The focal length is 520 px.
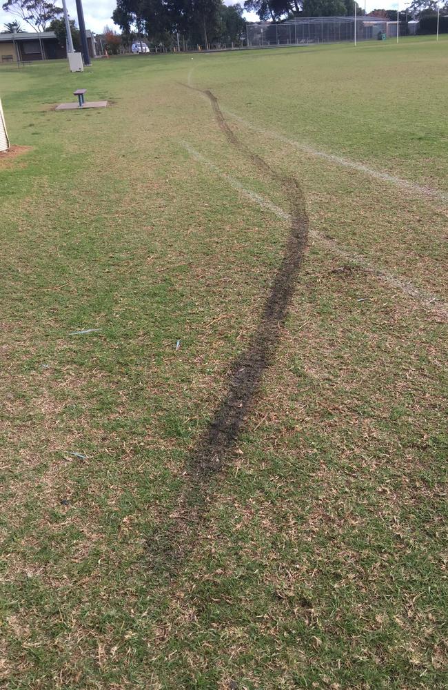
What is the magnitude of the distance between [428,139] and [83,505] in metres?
8.17

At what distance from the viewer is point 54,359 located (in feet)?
11.2

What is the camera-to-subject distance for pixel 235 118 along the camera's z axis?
39.6 ft

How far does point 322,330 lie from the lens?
3512mm

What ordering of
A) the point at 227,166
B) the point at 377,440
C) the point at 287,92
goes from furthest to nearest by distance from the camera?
the point at 287,92 → the point at 227,166 → the point at 377,440

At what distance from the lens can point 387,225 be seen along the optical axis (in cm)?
515

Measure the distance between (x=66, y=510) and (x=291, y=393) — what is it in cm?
134

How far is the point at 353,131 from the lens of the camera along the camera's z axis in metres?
9.43

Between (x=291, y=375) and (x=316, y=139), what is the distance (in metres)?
7.35

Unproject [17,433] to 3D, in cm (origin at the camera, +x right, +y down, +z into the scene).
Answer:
(-111, 48, 279)

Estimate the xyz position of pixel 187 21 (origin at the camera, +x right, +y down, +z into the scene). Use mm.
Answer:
(-4611, -41234, 66062)

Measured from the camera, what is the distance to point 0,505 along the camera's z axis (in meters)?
2.34

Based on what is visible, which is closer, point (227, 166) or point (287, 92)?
point (227, 166)

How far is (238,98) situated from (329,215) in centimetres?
1180

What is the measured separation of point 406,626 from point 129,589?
1.00m

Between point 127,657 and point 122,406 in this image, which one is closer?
point 127,657

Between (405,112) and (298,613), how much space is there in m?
11.2

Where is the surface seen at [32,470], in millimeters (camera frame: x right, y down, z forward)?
(-932, 613, 2525)

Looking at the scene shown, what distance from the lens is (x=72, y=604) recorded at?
1.91m

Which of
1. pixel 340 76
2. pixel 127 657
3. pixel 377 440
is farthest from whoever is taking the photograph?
pixel 340 76

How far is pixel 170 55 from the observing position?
49875mm

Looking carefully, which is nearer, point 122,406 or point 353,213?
point 122,406

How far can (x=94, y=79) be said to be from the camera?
27.9 meters
